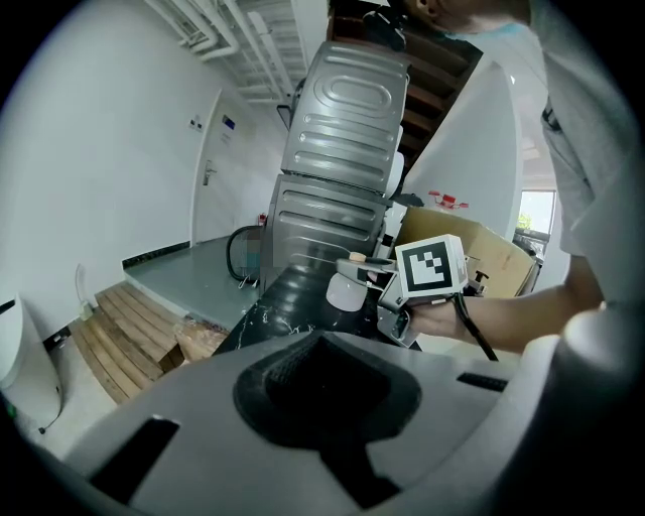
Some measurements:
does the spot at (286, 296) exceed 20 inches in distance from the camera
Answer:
nope
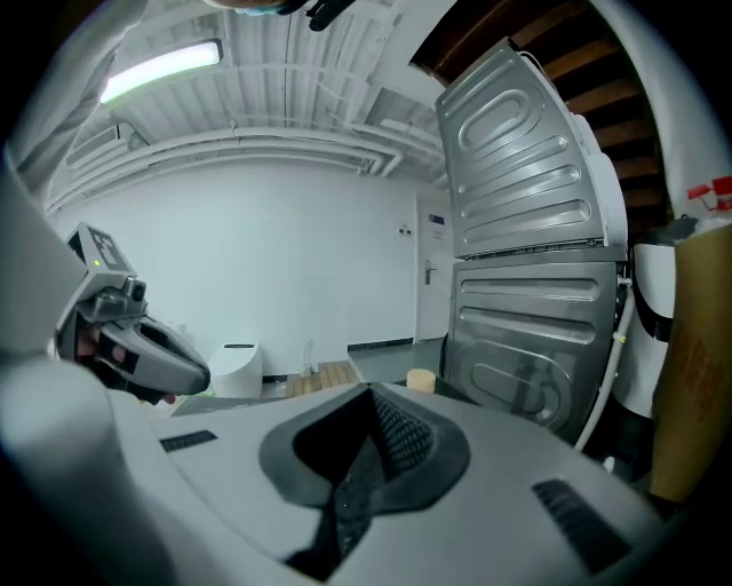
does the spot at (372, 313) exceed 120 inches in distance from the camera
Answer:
nope
